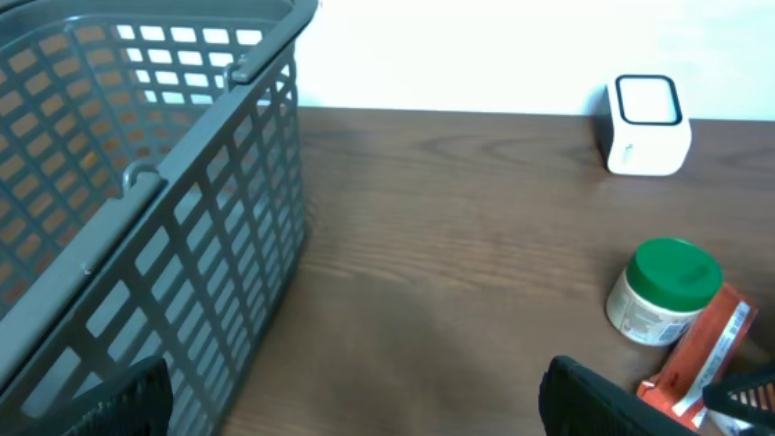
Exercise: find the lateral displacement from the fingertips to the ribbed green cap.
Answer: 26.9 cm right
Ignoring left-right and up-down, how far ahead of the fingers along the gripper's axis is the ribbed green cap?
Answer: ~24.7 cm
